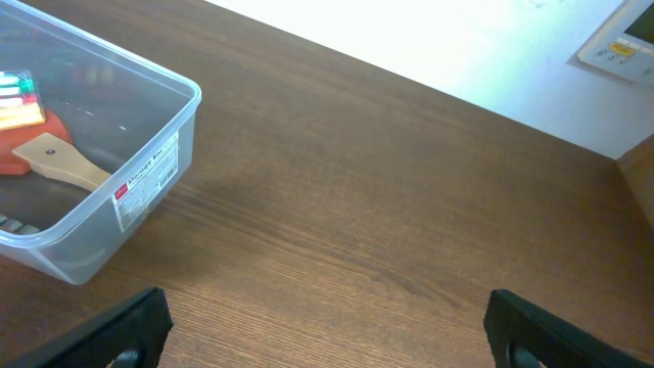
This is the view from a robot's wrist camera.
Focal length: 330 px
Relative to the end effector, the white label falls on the left.
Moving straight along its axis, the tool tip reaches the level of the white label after 16.7 cm.
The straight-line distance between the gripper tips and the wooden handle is 33.0 cm.
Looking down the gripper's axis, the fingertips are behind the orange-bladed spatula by 22.2 cm.
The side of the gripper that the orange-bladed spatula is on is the left.
